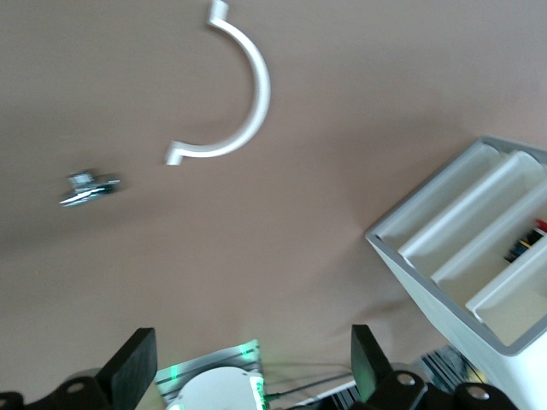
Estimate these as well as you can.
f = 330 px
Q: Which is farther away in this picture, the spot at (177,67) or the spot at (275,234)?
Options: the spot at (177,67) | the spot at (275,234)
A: the spot at (275,234)
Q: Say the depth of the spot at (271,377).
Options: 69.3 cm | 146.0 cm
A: 69.3 cm
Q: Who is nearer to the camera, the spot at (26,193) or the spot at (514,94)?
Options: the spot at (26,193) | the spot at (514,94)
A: the spot at (26,193)
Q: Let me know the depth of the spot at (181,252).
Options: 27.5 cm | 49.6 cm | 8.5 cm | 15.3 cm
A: 49.6 cm
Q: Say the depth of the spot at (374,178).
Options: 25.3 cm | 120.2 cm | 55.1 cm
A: 55.1 cm
